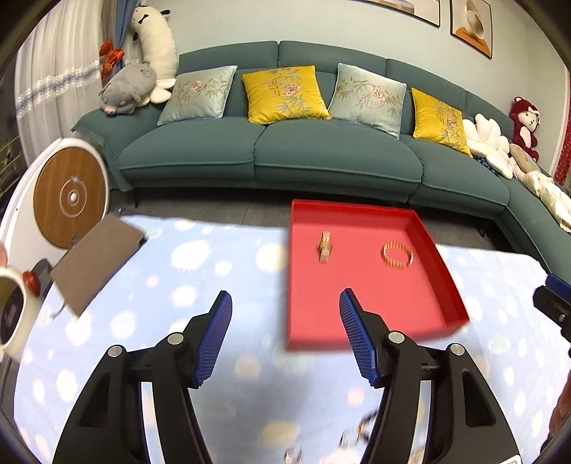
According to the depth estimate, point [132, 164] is 79 cm from the camera.
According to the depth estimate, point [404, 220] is 38 cm from the camera.
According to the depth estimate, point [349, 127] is 92 cm from the camera.
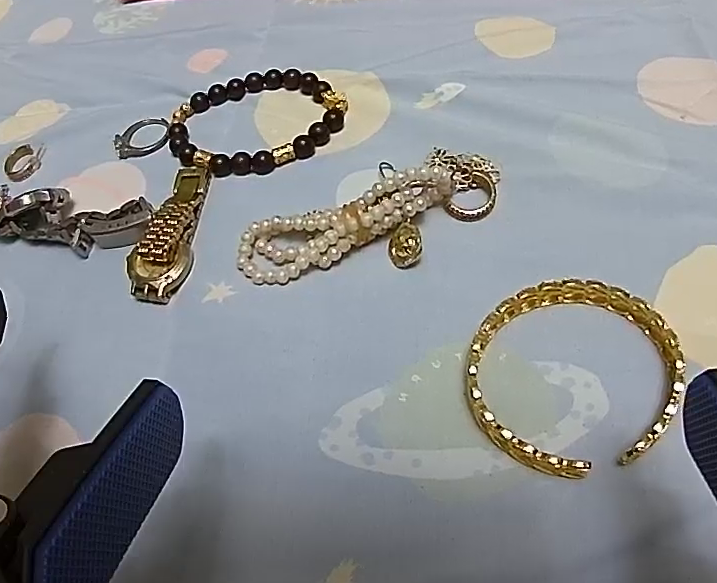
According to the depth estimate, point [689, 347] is 15 cm from the camera.
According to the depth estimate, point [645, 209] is 18 cm from the camera.
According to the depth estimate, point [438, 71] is 23 cm from the camera.
